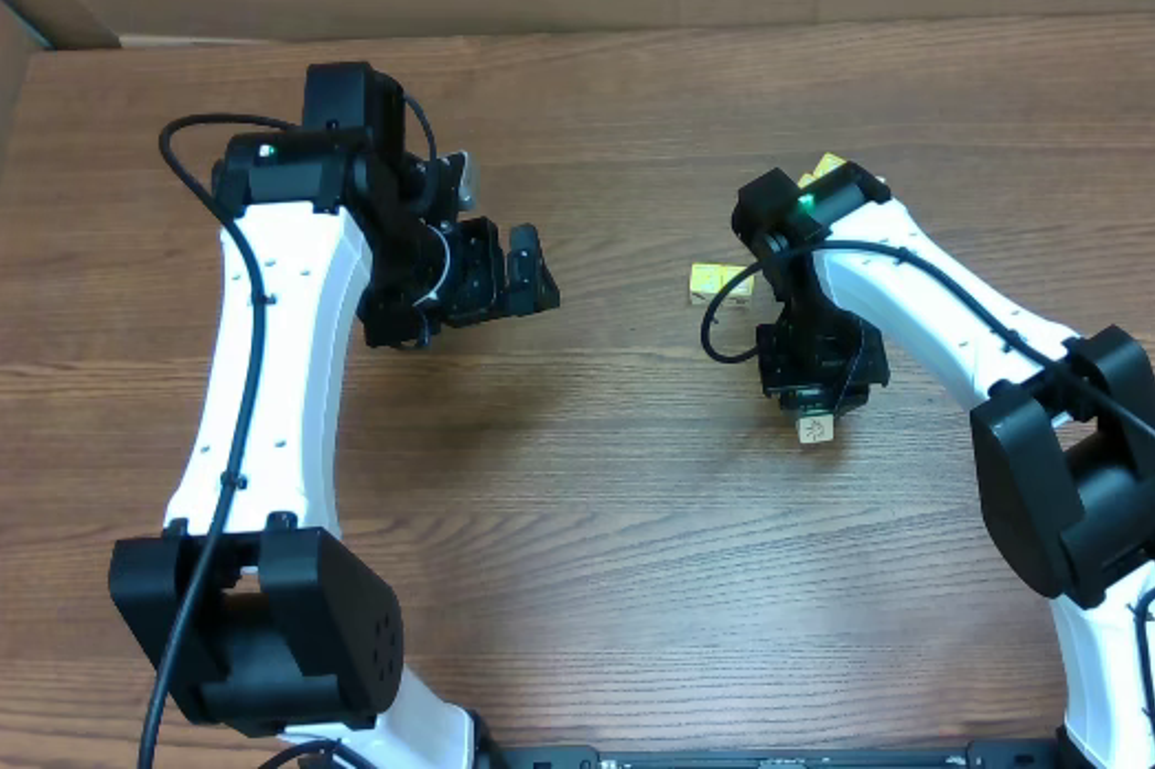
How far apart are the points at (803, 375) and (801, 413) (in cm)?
4.0
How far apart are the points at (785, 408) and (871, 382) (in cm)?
7.2
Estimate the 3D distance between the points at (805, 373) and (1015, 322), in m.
0.27
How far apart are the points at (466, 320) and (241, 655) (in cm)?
29.7
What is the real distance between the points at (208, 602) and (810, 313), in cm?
43.3
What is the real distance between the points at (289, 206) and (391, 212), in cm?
6.8
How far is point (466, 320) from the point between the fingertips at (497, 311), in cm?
9.0
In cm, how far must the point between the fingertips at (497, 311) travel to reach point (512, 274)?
9.5
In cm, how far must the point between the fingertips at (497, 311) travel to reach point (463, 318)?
9.5
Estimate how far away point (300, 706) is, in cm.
46.9
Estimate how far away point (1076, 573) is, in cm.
52.6
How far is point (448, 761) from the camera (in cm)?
65.4
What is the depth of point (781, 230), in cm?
67.1
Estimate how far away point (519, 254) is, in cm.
70.9
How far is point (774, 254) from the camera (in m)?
0.66
